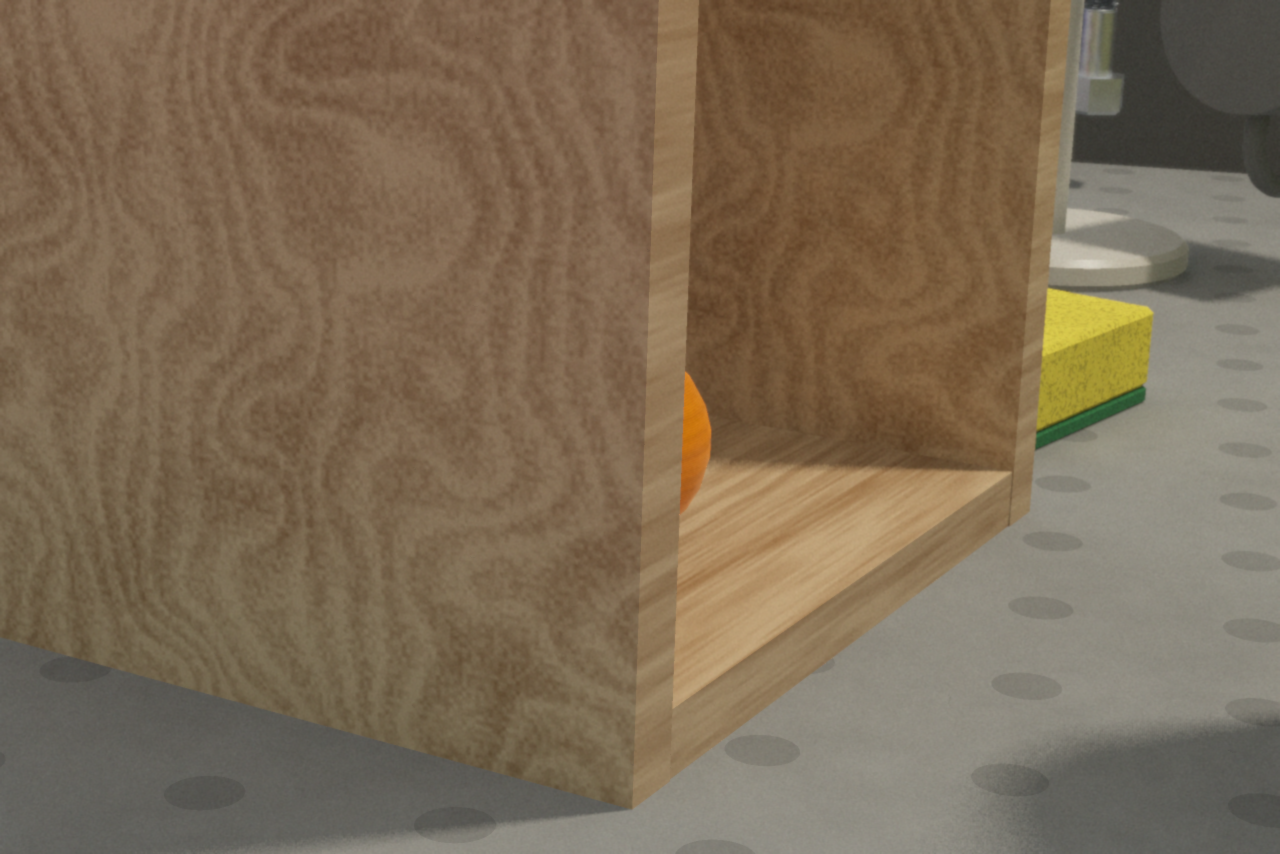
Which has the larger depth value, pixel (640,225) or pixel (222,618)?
pixel (222,618)

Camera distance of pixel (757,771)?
572 mm

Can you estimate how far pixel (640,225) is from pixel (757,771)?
140 mm

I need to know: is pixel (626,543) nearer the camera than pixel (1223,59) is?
yes

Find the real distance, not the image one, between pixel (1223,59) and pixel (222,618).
595 mm

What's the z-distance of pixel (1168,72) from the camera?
1349 mm

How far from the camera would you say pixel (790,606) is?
628 mm

